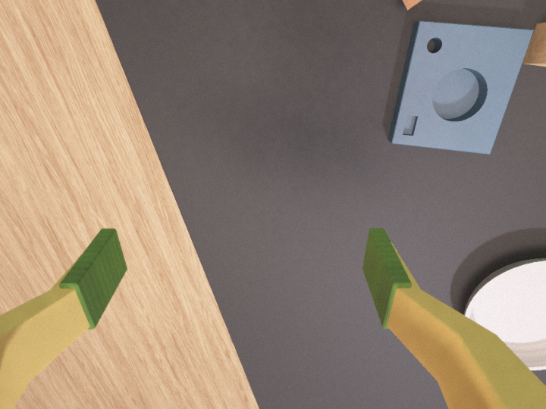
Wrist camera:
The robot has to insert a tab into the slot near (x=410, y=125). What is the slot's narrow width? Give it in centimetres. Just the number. 0.7
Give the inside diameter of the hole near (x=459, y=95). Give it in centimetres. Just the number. 3.2
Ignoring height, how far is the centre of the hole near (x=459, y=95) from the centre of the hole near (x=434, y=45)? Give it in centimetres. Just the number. 3.5
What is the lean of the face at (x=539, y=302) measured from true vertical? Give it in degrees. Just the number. 90
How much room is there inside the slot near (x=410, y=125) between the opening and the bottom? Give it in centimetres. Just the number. 0.5
